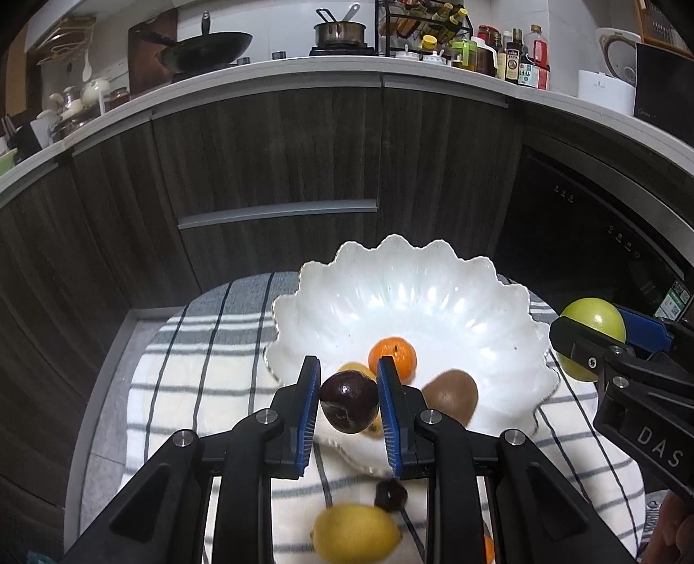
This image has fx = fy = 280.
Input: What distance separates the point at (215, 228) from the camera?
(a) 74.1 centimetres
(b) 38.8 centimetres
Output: (a)
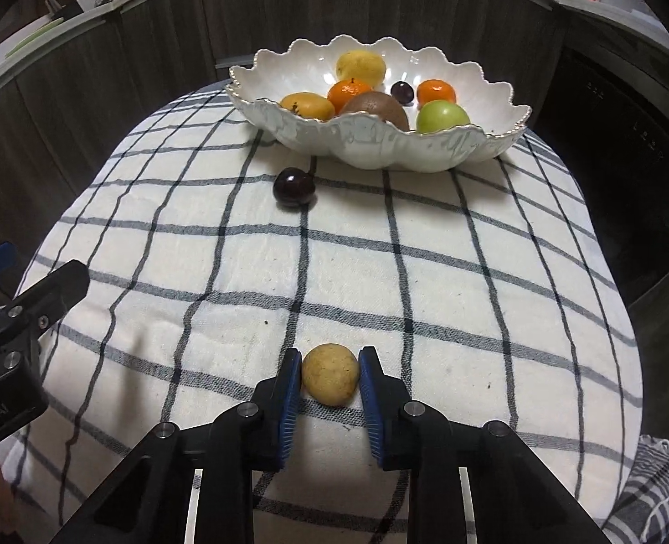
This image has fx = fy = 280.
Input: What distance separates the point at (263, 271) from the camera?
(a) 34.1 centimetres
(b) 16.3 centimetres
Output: (b)
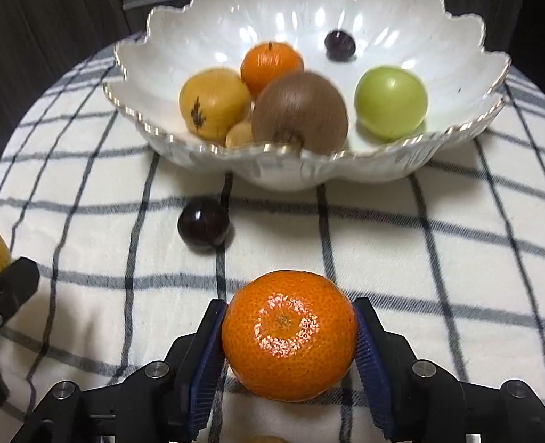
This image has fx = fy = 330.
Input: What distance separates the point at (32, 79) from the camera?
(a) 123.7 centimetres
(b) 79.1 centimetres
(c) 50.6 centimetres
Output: (b)
